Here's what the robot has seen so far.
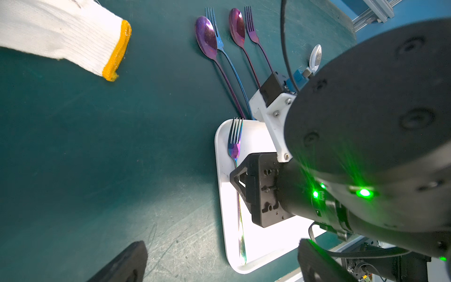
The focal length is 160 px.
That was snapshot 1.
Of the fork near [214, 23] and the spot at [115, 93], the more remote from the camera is the fork near [214, 23].
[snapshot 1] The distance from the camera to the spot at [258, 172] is 154mm.
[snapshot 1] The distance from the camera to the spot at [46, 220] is 147mm.
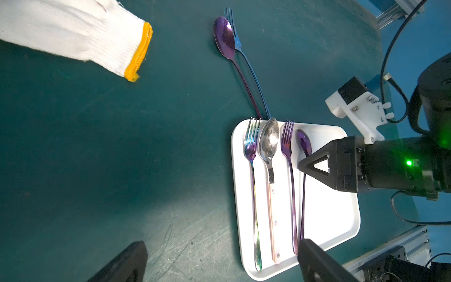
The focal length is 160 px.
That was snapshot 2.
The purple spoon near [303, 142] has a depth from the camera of 296mm.
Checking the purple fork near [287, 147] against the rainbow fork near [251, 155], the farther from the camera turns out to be the purple fork.
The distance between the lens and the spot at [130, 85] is 190mm.
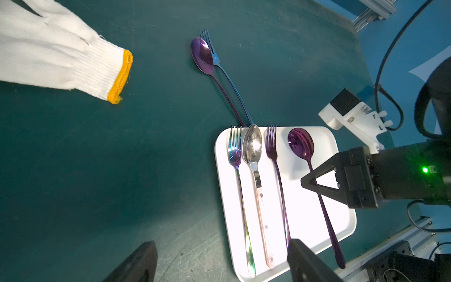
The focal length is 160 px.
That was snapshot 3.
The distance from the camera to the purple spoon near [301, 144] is 291mm.
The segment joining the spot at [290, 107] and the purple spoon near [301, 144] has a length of 92mm.
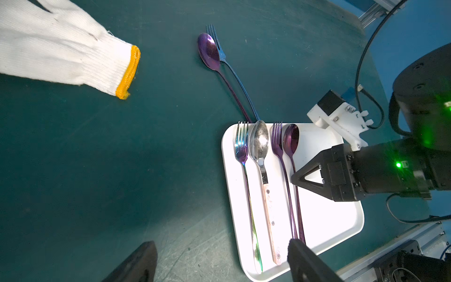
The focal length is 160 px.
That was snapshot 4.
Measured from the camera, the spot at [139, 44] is 230mm away.
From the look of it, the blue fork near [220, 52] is 280mm from the camera.
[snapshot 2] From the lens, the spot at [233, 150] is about 230mm away.
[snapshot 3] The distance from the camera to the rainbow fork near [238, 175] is 248mm.
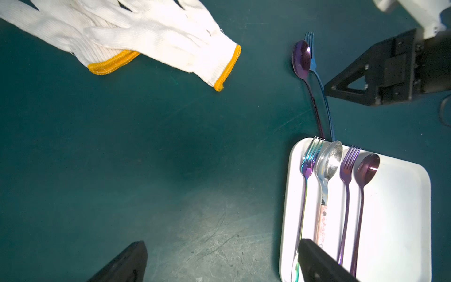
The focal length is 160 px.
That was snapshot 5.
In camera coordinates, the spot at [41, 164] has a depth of 184mm.
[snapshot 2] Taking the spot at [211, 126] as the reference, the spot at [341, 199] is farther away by 109mm.
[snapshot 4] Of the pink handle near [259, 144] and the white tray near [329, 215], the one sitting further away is the white tray.
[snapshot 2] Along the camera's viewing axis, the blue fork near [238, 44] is 264mm out.
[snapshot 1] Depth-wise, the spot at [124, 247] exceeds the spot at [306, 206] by 39mm.
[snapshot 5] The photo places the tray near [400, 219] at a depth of 289mm.
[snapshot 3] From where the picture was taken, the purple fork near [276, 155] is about 288mm away.
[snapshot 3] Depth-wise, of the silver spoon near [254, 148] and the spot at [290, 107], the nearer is the silver spoon near [254, 148].
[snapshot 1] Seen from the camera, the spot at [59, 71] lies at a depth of 165mm.
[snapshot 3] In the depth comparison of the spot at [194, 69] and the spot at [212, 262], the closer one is the spot at [212, 262].
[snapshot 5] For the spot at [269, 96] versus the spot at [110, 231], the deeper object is the spot at [269, 96].
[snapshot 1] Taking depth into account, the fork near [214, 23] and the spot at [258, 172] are 253mm apart.
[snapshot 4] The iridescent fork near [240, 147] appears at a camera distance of 249mm.
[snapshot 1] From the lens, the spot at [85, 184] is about 164mm away.
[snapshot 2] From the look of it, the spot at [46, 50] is 154mm from the camera.
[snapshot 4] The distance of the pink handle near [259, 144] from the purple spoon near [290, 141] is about 74mm.
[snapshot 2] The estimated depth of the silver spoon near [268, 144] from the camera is 245mm.
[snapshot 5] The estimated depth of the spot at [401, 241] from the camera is 285mm.
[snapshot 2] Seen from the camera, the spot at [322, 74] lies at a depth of 366mm.
